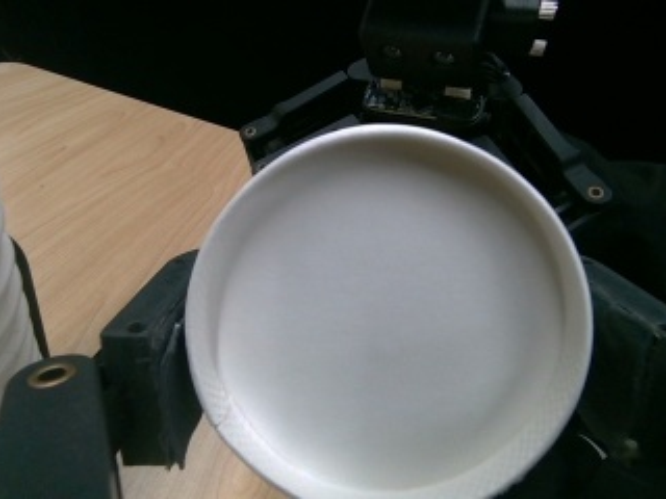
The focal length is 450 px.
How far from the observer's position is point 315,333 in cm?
7.8

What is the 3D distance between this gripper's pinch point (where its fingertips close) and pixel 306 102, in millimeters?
103

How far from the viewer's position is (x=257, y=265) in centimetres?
7.8

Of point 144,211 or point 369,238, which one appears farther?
point 144,211

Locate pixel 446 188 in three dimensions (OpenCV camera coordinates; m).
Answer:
(0.019, -0.010, 0.075)

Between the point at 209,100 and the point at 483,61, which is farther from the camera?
the point at 209,100

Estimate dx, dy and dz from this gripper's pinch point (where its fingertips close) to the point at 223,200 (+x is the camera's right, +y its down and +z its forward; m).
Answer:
(-0.111, -0.053, 0.310)

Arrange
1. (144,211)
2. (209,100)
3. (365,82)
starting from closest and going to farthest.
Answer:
(365,82) → (144,211) → (209,100)

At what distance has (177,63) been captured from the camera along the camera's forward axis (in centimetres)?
101.4

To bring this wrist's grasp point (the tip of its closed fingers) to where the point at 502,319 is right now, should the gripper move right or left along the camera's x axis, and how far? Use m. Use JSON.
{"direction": "right", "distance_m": 0.020}

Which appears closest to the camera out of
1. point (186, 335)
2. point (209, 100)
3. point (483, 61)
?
point (186, 335)

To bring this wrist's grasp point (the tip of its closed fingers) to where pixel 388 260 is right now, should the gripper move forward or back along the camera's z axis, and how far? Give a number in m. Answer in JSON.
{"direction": "back", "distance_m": 0.036}

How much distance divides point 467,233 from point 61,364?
0.066 m

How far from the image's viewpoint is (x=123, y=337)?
0.067 meters

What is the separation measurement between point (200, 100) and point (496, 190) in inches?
42.78

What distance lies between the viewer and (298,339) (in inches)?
3.08

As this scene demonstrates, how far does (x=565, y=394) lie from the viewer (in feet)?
0.231

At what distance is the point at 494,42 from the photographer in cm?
15.6

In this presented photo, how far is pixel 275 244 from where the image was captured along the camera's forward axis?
0.077m

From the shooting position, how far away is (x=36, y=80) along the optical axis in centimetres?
52.0

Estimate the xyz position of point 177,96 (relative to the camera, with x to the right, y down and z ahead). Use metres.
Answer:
(-0.365, -0.360, 1.057)

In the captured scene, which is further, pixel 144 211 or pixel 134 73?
pixel 134 73

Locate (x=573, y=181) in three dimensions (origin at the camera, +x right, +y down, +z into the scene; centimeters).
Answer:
(8.2, -2.3, 15.4)

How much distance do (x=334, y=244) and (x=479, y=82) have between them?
12.0 centimetres

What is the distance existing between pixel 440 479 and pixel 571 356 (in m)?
0.029

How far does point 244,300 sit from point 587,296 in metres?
0.056

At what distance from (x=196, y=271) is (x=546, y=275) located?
0.057m
